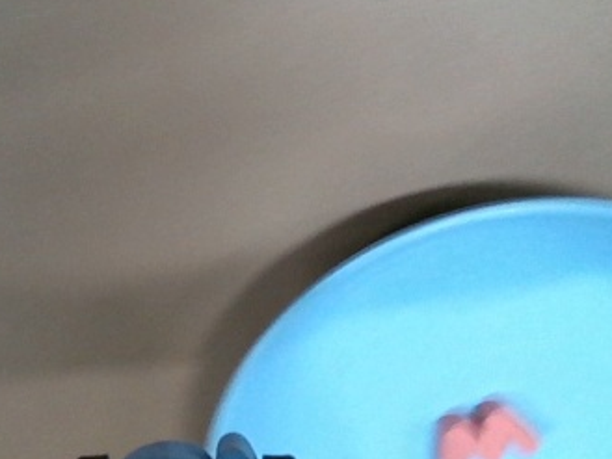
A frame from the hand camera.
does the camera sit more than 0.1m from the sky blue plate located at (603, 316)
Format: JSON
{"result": true}

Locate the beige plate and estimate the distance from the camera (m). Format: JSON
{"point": null, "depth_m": null}

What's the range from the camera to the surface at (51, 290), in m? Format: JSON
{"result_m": 0.226}

